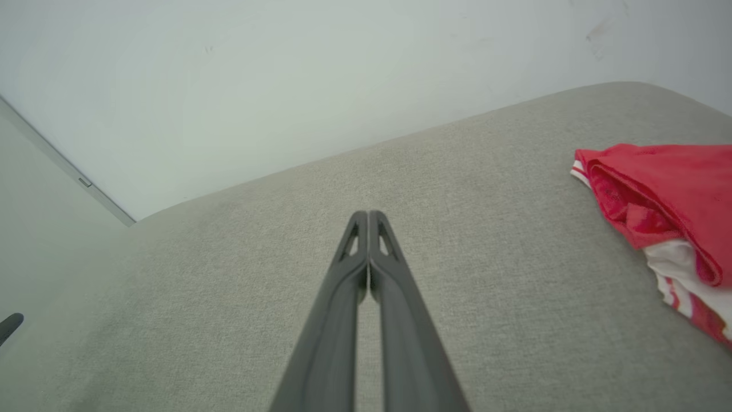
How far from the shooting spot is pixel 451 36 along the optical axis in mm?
546

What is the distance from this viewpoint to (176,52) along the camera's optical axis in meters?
0.617

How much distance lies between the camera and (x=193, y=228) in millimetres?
487

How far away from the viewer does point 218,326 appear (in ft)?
0.930

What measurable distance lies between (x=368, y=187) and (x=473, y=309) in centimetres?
21.0

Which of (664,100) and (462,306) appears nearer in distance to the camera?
(462,306)

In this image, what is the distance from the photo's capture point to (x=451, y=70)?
581 mm

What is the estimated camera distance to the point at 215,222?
1.545 feet

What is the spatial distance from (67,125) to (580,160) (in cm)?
119.9

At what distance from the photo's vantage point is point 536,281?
209 millimetres

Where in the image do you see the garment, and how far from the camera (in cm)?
(664, 200), 17.7 cm

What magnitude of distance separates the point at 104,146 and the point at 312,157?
642 mm

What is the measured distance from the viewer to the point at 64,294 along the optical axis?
490mm

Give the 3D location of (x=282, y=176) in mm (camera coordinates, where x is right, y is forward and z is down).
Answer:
(-155, 529, -48)

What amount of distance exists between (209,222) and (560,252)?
496 millimetres

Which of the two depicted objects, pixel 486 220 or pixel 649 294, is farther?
pixel 486 220

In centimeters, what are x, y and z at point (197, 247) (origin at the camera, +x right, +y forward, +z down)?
(-25.3, 41.9, 7.0)

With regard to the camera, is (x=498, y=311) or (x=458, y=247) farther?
(x=458, y=247)
